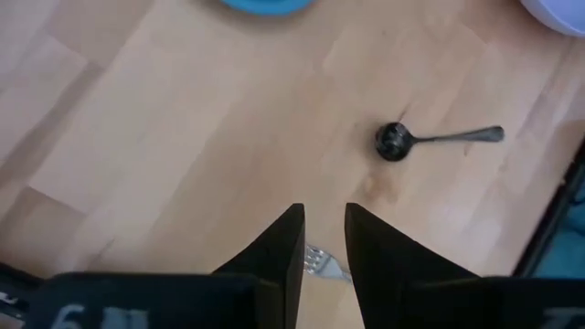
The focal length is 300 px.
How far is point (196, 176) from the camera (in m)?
0.247
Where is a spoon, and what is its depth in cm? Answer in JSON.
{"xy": [397, 141], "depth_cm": 27.7}
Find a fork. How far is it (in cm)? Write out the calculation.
Position in the image: (322, 264)
Opposite edges: (324, 277), (331, 256)
Span in pixels = sqrt((331 - 324)^2 + (277 - 256)^2) = 22 px
Physical span ≈ 2.1 cm
Depth = focal length * physical span / span in pixels = 300 * 2.1 / 22 = 28.6 cm
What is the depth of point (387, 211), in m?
0.298
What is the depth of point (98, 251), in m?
0.227
